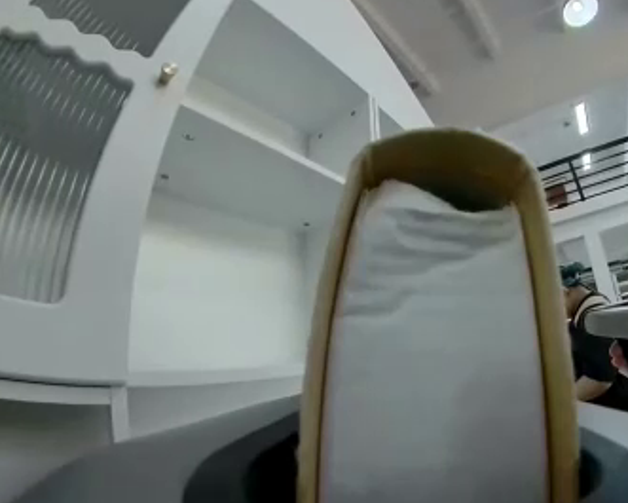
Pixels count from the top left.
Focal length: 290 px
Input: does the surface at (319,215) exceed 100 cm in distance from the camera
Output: No
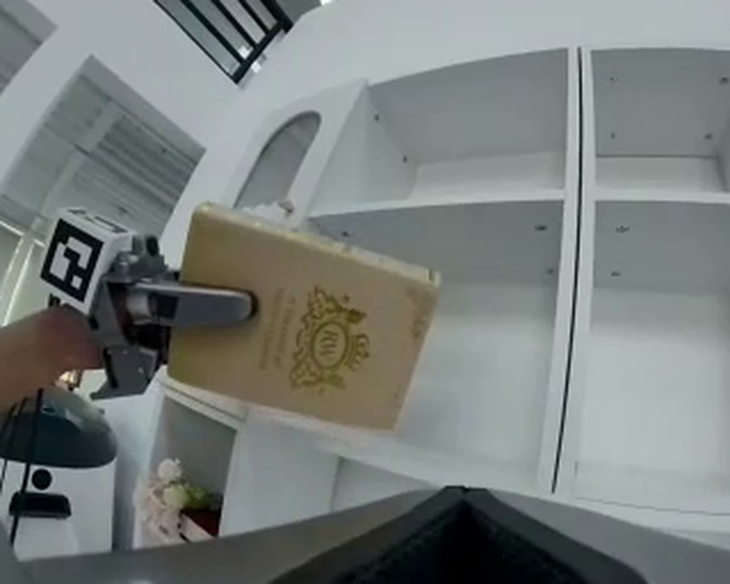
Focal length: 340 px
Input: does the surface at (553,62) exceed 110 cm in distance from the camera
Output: No
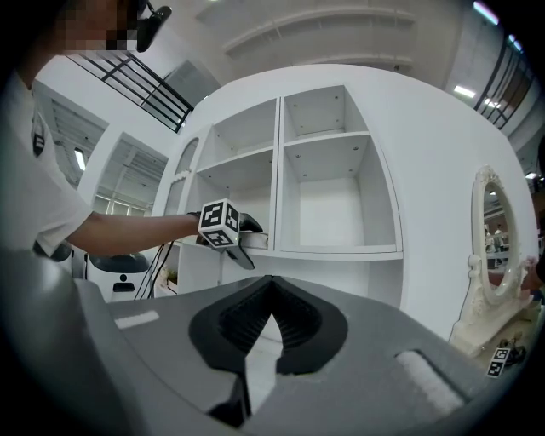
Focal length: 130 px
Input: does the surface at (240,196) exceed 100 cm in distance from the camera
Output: No
